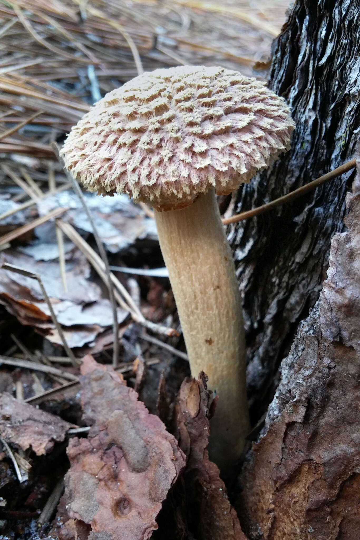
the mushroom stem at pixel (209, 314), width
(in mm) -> 17mm
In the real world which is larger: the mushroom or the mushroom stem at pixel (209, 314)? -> The mushroom
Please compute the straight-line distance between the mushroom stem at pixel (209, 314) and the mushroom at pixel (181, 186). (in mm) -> 43mm
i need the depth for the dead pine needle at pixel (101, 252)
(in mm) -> 154mm
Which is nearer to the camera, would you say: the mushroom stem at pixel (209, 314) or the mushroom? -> The mushroom
